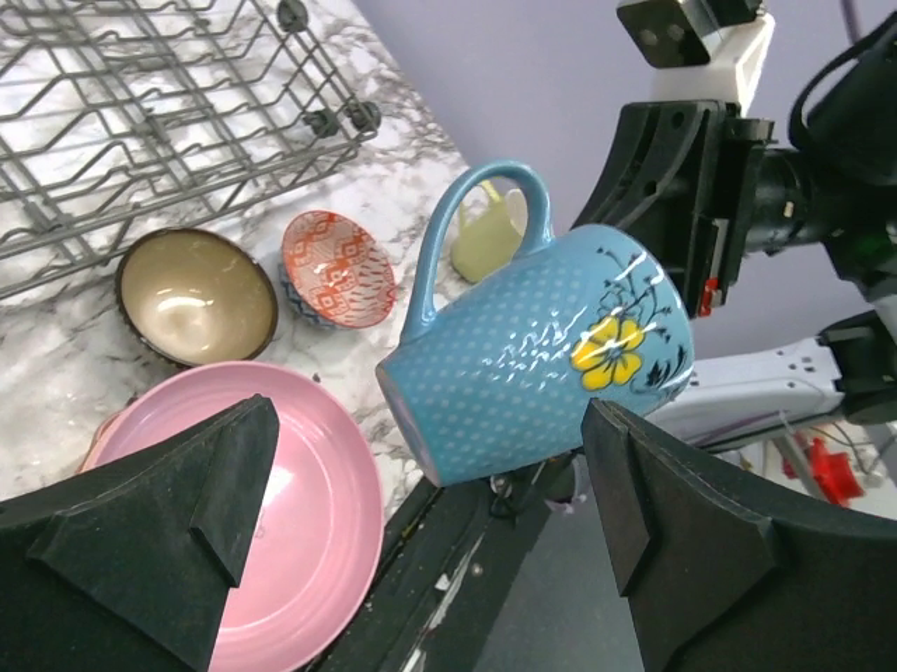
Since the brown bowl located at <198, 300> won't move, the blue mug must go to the left in the image to meet it.
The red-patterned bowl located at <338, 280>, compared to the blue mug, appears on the left side in the image.
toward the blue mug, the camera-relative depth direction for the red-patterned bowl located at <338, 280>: closer
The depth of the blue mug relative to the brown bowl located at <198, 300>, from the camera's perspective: closer.
